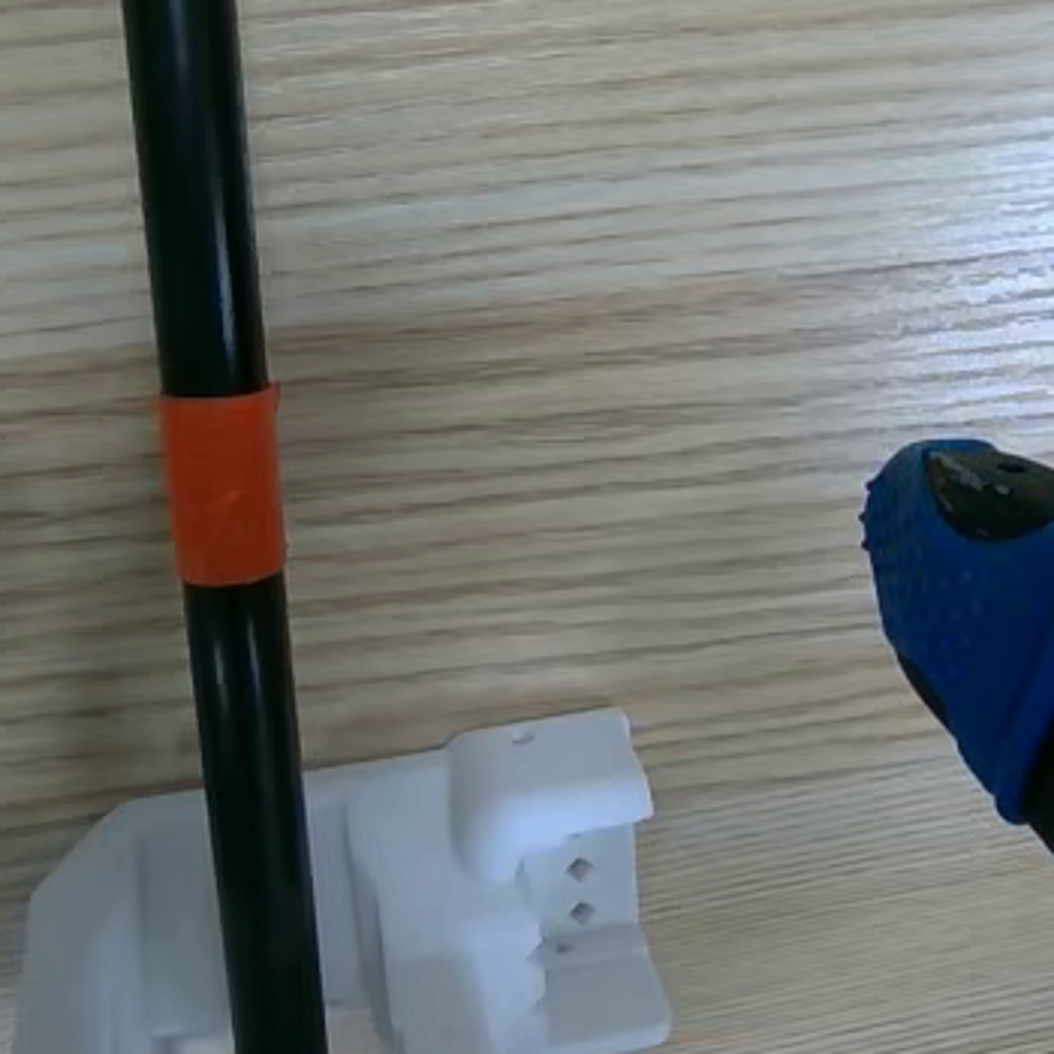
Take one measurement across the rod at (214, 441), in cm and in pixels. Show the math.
Actual size ≈ 1.2 cm
Edge pixels: (163, 447), (271, 436)
Size in the image = sqrt((271 - 163)^2 + (447 - 436)^2) = 109 px
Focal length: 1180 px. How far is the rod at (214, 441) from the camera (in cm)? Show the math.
Distance = focal length * actual size / size in the image = 1180 * 1.2 / 109 = 13.0 cm
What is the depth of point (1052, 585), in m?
0.09
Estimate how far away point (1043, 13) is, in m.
0.16
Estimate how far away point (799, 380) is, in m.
0.17
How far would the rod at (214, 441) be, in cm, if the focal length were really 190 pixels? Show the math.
Distance = focal length * actual size / size in the image = 190 * 1.2 / 109 = 2.1 cm
